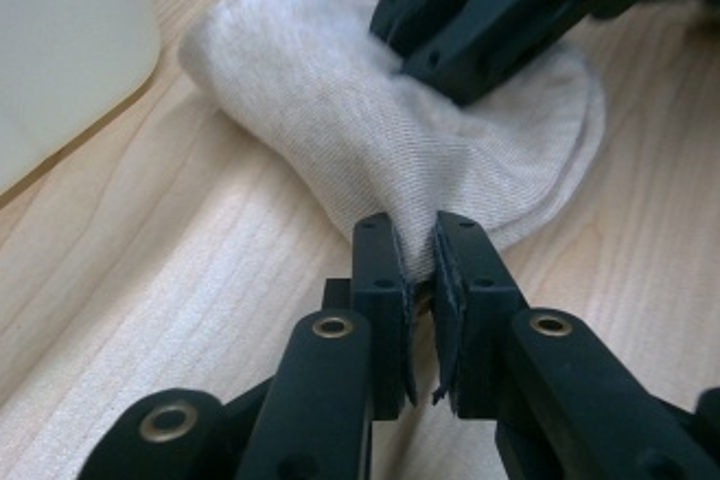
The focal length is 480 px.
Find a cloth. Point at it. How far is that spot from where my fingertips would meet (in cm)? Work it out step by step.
Where the fingertips would meet: at (423, 269), depth ≈ 11.2 cm
Cloth: at (405, 156), depth ≈ 9.4 cm
Ahead = object depth - fingertip depth = 9.4 - 11.2 = -1.8 cm
Right of the fingertips ≈ -0.5 cm
Down from the fingertips ≈ -2.3 cm
Total distance = sqrt(ahead^2 + right^2 + down^2) = sqrt((-1.8)^2 + (-0.5)^2 + (-2.3)^2) = 3.0 cm
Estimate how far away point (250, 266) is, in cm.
11.5
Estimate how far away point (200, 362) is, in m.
0.103
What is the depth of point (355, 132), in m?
0.095
